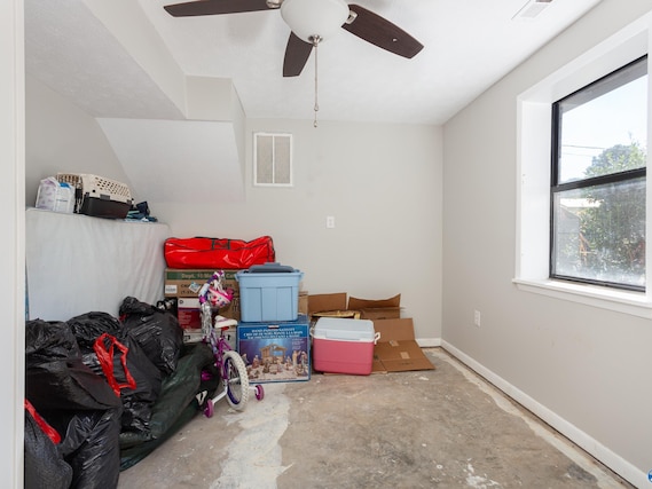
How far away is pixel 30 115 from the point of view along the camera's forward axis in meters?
1.83

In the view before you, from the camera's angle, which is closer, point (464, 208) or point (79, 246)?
point (79, 246)

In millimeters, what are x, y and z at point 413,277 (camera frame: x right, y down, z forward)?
(893, 339, 3181)

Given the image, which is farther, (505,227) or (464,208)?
(464,208)

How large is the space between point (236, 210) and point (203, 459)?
206 cm

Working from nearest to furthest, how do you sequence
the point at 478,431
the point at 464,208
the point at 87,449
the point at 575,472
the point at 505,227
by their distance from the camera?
the point at 87,449 → the point at 575,472 → the point at 478,431 → the point at 505,227 → the point at 464,208

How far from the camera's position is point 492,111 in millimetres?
2353

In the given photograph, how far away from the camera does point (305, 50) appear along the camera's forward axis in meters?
1.59

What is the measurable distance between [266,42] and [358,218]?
1.71 m

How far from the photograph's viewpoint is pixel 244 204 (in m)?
3.07

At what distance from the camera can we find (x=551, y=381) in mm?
1783

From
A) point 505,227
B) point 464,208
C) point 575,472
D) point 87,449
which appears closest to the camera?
point 87,449

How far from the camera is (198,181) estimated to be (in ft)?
9.44

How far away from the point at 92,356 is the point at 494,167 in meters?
2.69

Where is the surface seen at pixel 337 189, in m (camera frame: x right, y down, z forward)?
(0.12, -0.54, 3.12)

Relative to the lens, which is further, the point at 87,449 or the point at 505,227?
the point at 505,227

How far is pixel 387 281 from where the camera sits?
3172mm

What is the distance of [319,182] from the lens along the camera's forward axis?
122 inches

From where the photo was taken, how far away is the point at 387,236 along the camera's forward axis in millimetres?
3169

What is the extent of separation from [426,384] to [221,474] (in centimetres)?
151

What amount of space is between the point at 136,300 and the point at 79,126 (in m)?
1.27

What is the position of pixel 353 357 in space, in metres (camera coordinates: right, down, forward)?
(0.22, 0.89, 2.46)

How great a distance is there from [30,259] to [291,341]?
161cm
